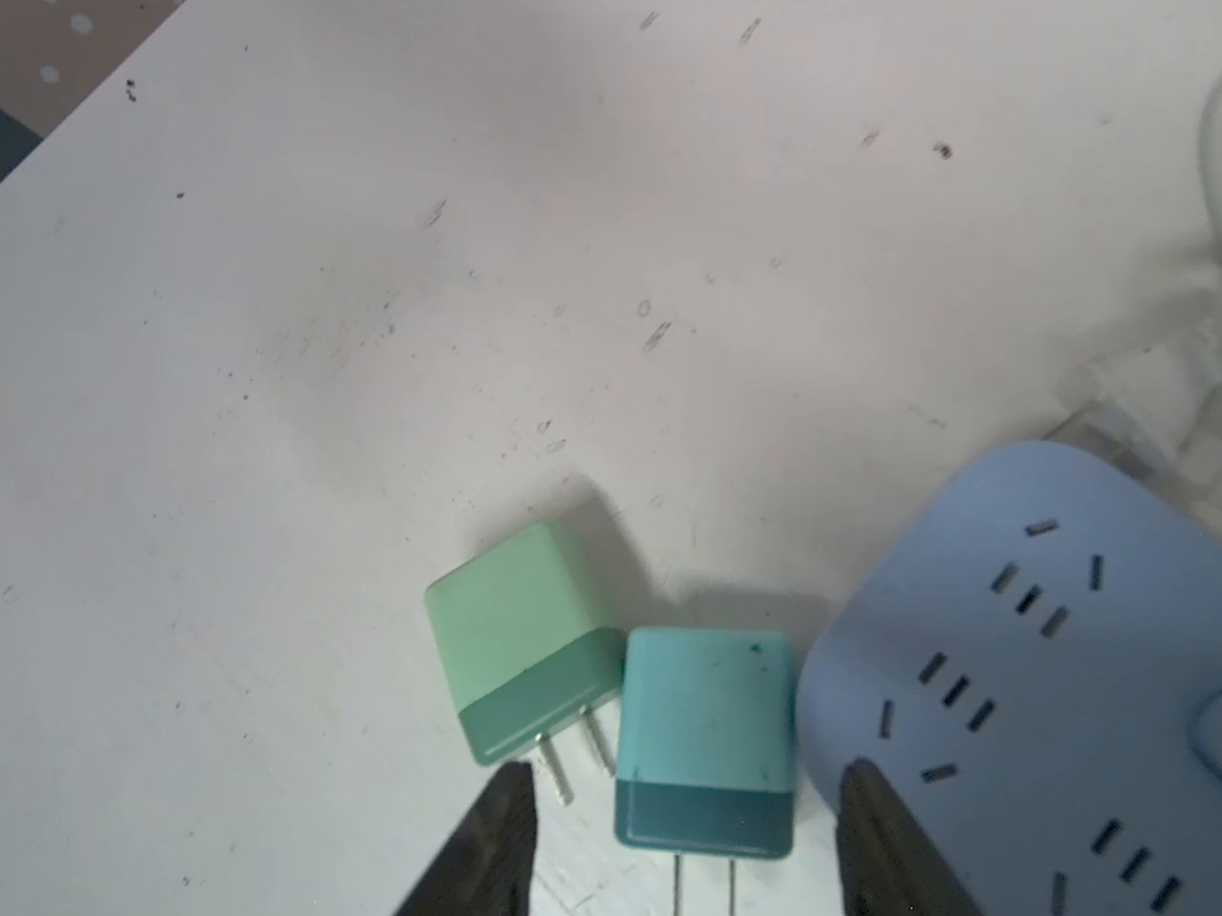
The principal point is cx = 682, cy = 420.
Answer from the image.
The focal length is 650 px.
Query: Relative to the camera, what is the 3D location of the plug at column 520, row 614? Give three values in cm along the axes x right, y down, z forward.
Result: (-4.2, 4.5, 16.2)
